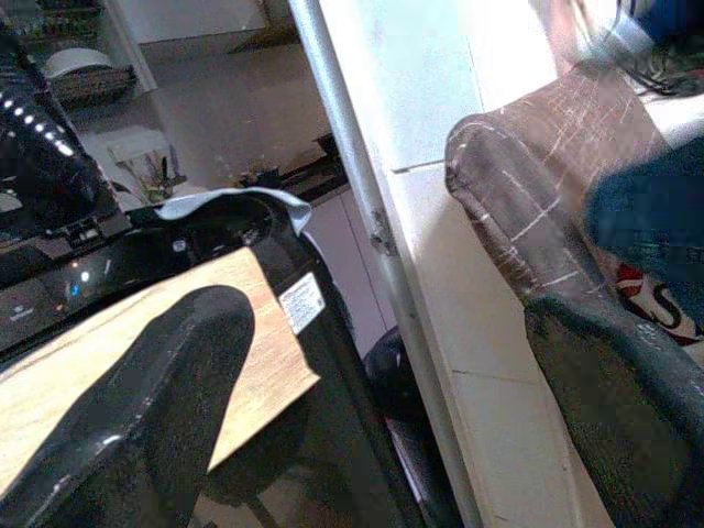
> What distance is point (513, 113) from the camera at (centimeters)? Answer in JSON.
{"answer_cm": 33}
> the depth at point (168, 261) (centimeters)? Answer in JSON.
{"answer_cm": 58}
> How far is point (442, 483) away from point (168, 261) (centimeters)? Answer in JSON.
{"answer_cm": 56}
> So which is further, point (442, 483) or point (249, 211)? Answer in JSON.
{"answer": "point (442, 483)"}
